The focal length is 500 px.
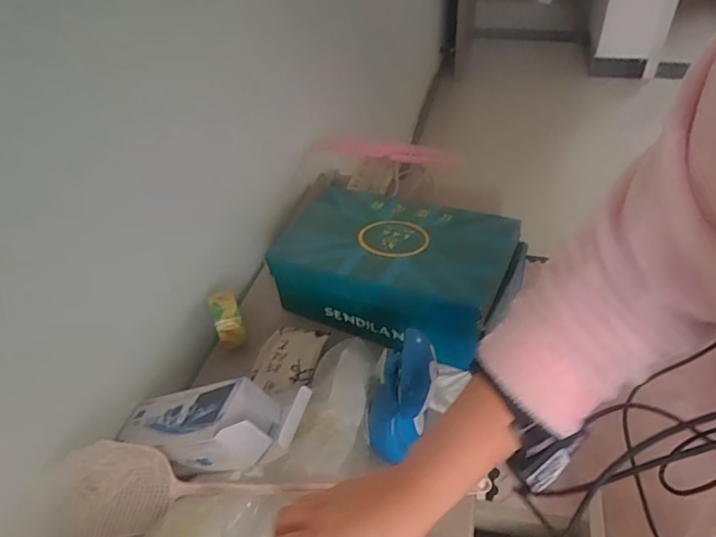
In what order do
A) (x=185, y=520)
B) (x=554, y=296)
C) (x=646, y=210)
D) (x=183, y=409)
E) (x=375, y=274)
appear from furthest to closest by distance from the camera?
1. (x=375, y=274)
2. (x=183, y=409)
3. (x=185, y=520)
4. (x=554, y=296)
5. (x=646, y=210)

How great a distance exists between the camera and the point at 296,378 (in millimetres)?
662

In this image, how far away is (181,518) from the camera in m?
0.506

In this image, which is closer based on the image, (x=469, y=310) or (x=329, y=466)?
(x=329, y=466)

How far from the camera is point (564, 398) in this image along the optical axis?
356 millimetres

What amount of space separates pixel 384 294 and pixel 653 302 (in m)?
0.407

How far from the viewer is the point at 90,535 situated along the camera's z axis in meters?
0.529

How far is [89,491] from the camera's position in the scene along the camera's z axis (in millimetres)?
517

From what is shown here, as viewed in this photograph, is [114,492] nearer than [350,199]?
Yes

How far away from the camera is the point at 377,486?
39.1 centimetres

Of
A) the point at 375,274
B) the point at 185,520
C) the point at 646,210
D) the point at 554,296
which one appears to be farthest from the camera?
the point at 375,274

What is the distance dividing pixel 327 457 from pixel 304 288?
0.877 feet

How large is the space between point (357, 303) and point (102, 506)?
0.370 m

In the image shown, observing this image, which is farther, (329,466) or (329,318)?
(329,318)

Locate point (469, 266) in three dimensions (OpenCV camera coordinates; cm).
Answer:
(15.7, -0.3, 68.7)

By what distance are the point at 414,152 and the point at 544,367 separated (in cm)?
78.0

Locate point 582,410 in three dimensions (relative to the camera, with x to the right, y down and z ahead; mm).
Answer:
(172, 109, 367)

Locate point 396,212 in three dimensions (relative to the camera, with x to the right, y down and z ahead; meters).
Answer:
(0.062, -0.089, 0.782)

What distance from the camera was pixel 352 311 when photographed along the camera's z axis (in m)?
0.727

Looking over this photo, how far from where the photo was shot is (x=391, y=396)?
571 millimetres

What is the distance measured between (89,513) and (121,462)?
64 mm

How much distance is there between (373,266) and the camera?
689mm

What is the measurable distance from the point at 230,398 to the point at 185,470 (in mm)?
115
